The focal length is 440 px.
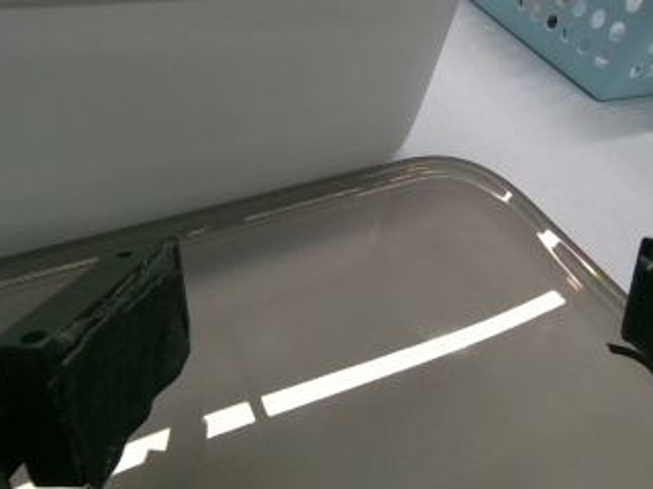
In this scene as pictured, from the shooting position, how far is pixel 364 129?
0.162m

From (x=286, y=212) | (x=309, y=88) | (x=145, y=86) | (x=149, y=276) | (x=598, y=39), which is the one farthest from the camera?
(x=598, y=39)

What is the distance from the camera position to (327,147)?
16.0 centimetres

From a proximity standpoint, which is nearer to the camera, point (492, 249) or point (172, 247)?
point (172, 247)

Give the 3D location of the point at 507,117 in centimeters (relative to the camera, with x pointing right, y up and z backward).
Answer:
(9.7, 6.8, -23.1)

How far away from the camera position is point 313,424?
0.379 feet

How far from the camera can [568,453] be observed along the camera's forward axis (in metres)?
0.116

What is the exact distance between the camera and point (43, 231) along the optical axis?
131 mm

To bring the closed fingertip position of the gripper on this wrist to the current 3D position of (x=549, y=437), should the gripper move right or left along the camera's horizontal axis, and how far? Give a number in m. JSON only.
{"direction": "right", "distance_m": 0.044}

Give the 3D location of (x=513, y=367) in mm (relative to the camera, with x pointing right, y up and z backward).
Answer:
(57, -38, -132)

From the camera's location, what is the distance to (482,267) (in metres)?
0.156

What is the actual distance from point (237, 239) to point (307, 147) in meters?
0.039

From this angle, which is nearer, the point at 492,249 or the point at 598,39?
the point at 492,249

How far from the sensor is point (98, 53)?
0.101 metres

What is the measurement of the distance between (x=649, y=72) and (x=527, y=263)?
7.23 inches

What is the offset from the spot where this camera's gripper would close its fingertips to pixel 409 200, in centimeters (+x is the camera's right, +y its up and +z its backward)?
(1.5, 1.9, -6.4)

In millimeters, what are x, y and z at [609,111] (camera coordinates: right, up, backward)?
(168, 80, -250)

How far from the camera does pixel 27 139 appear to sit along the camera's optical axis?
109mm

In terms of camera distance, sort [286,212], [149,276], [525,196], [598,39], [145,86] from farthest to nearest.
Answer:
[598,39] → [525,196] → [286,212] → [145,86] → [149,276]

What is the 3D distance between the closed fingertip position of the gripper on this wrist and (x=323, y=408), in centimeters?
4.7

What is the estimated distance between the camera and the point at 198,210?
0.154m

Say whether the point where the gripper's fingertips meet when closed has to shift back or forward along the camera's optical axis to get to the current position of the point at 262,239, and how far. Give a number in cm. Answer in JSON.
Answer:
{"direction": "forward", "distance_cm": 4.2}

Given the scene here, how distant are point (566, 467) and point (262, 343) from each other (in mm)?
90

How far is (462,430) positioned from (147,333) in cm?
8.6

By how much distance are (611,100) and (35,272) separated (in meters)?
0.302

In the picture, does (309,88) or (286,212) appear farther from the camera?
(286,212)
